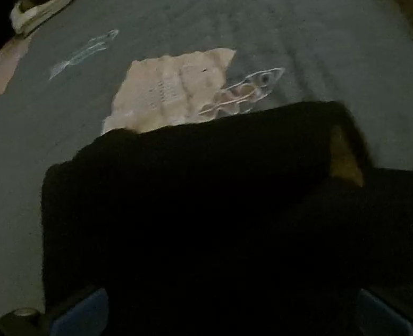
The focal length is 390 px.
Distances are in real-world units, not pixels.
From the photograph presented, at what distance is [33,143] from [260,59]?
1.346 feet

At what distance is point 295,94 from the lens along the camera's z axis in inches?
15.14

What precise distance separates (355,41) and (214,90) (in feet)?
0.55

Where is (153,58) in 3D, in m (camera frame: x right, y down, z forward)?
(-0.079, -0.161, 0.562)

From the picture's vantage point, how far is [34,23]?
37.27 inches

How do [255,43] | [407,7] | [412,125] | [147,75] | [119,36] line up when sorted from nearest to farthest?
[412,125] → [407,7] → [255,43] → [147,75] → [119,36]

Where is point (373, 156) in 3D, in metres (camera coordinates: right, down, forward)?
(0.137, -0.011, 0.306)

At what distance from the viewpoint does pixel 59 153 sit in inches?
22.22

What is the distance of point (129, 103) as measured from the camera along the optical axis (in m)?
0.53

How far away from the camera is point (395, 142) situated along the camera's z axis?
0.30 m

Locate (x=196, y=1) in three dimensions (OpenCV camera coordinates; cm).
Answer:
(-1.9, -26.5, 59.3)

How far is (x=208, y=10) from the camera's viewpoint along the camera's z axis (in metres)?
0.56

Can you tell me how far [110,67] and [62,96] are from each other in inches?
4.37

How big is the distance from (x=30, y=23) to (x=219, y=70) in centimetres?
73.9

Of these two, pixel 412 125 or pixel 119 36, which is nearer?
pixel 412 125

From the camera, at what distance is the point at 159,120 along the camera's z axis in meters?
0.48

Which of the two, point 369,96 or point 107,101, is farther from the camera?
point 107,101

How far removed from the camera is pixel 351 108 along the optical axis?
13.47 inches

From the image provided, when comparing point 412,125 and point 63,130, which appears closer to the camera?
point 412,125

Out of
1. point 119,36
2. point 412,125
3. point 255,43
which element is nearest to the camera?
point 412,125

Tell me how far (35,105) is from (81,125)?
0.663 ft

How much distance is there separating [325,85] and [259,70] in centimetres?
8.8

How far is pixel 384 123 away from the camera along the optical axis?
31.6 centimetres
